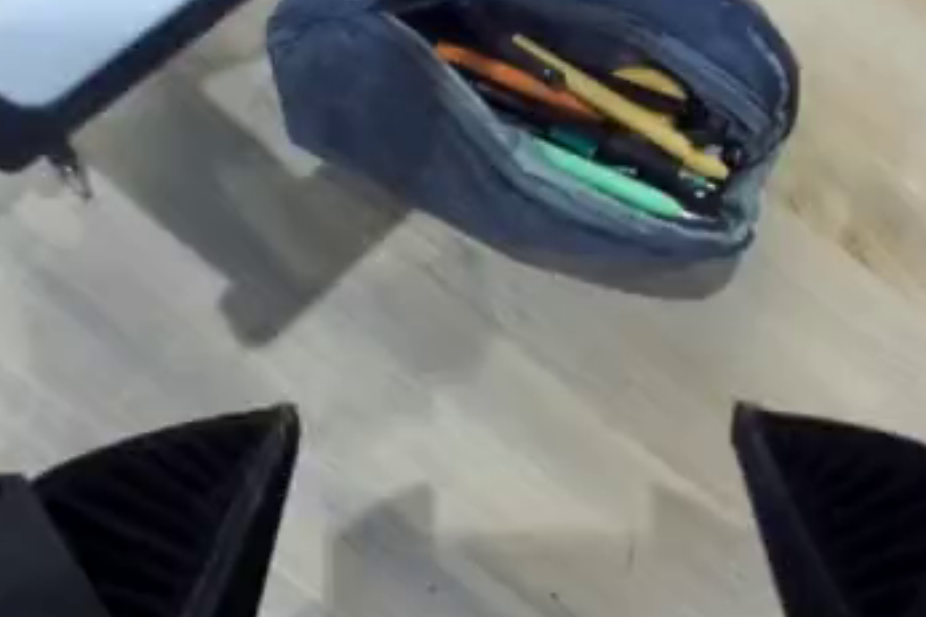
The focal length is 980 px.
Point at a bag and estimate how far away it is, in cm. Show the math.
Pixel: (388, 113)
Opposite edges: (271, 41), (779, 144)
Apparent size = sqrt((779 - 271)^2 + (144 - 41)^2) = 518 px
Physical size: about 22.9 cm
Depth = focal length * physical size / apparent size = 980 * 22.9 / 518 = 43.3 cm
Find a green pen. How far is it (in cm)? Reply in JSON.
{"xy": [612, 182], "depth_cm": 42.0}
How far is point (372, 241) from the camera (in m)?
0.458
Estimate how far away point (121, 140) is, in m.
0.454
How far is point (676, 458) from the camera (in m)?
0.456
